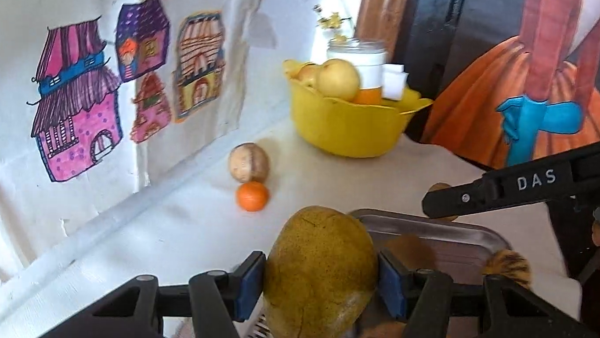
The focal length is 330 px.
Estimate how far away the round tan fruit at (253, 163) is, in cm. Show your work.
Physical span ≈ 4.7 cm
Edge pixels: (229, 163), (269, 163)
Span in pixels = 269 - 229 = 40 px
Distance = focal length · physical span / span in pixels = 330 · 4.7 / 40 = 38.8 cm
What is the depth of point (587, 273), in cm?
78.8
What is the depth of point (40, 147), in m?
0.162
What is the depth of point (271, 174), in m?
0.403
